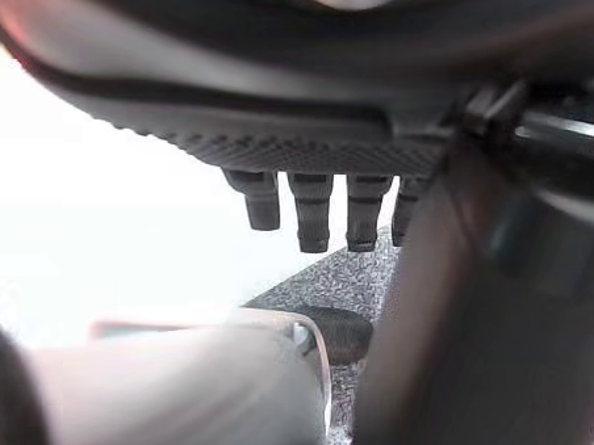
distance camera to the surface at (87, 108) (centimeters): 8.7
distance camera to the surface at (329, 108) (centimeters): 6.9
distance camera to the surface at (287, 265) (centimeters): 52.7
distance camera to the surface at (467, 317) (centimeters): 5.7
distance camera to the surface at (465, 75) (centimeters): 6.3
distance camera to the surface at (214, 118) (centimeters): 8.0
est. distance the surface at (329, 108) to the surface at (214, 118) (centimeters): 2.3
